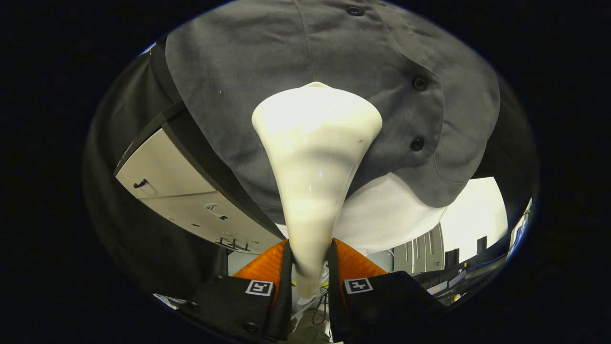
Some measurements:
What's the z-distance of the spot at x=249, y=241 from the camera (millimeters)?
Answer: Approximately 580 mm
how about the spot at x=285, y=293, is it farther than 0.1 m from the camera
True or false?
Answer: False
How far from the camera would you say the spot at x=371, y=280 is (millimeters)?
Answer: Approximately 63 mm
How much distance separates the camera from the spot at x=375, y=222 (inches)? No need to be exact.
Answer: Approximately 9 in
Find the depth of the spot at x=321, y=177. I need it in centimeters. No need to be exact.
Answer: Approximately 12 cm
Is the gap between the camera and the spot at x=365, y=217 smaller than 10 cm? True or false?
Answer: False
